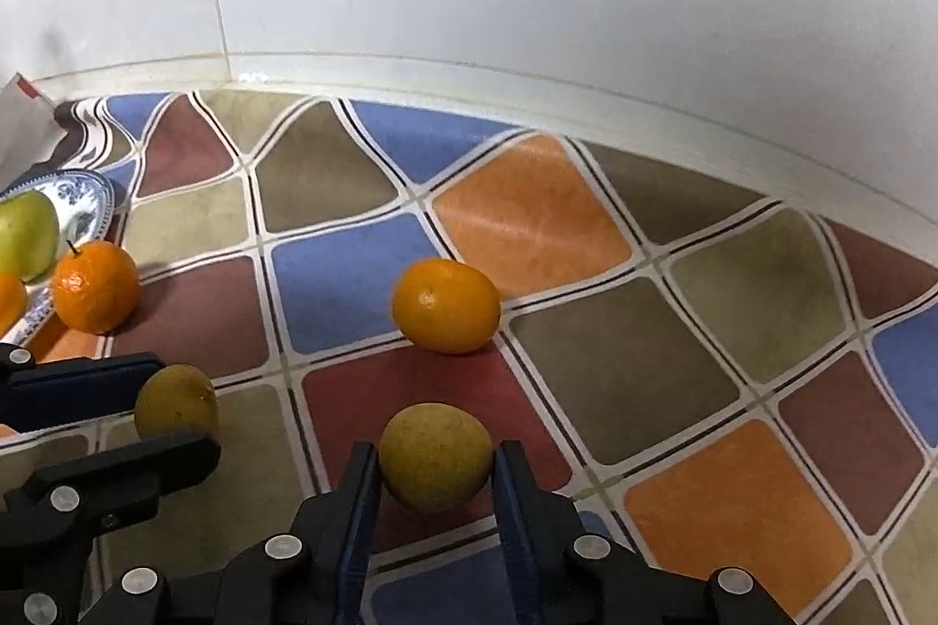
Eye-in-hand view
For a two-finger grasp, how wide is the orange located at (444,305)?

36 mm

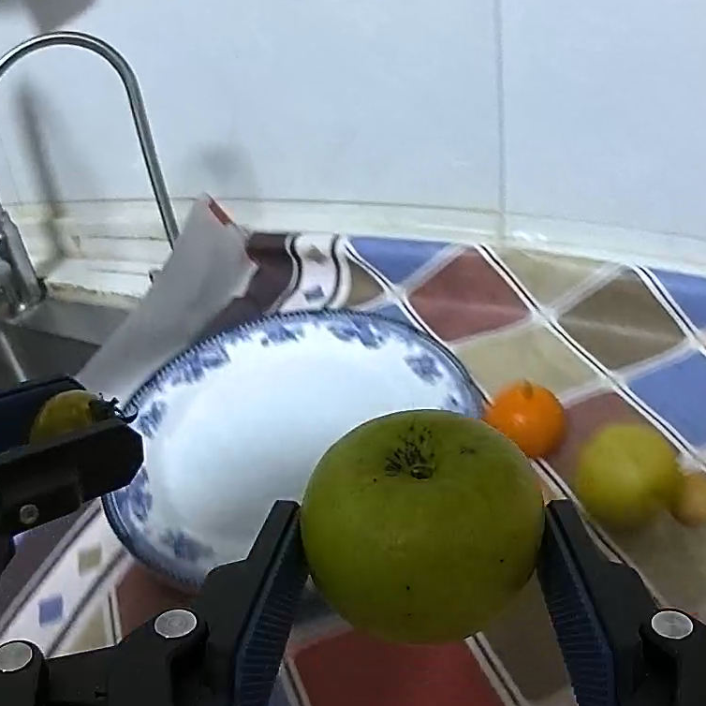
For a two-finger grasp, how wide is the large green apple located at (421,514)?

46 mm

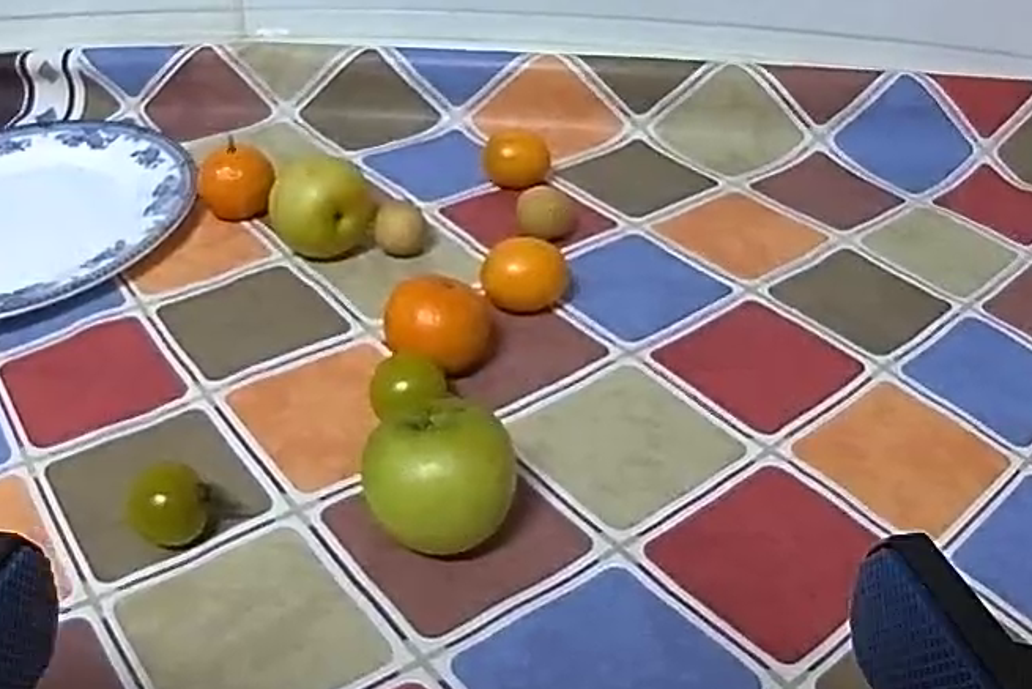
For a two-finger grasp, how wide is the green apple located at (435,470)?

48 mm

